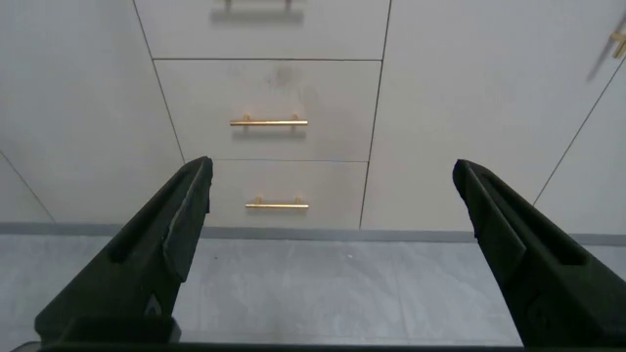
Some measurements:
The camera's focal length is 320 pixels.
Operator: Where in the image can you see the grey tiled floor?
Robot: 323,284
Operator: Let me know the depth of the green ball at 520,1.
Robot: no green ball in this image
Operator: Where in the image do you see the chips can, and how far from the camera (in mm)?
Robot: not visible
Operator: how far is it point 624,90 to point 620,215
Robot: 466 mm
